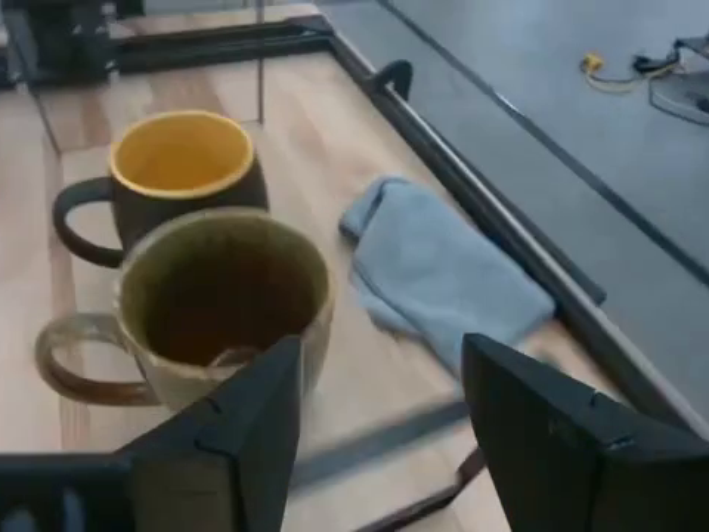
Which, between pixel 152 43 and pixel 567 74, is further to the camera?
pixel 567 74

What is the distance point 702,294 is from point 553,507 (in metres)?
2.109

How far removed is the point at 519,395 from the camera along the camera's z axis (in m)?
0.079

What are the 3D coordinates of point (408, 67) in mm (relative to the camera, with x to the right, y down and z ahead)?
(73, -273, 660)

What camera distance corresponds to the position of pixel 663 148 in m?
2.407

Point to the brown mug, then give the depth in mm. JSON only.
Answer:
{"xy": [225, 319], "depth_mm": 288}

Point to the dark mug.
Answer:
(172, 186)

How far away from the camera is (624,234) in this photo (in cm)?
196.0

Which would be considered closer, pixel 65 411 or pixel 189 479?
pixel 189 479

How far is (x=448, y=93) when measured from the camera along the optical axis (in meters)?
2.565

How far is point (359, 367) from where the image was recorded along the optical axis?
0.368 meters

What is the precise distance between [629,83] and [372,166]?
2925 mm

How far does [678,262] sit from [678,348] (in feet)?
1.436

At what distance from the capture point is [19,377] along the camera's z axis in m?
0.341

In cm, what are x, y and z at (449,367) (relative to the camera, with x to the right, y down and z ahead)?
(7.7, 8.2, 39.0)

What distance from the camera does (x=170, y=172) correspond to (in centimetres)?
31.6

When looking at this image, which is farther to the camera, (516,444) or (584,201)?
(584,201)

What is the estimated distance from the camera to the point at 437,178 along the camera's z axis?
1.803 feet

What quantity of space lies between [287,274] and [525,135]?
2.378 m
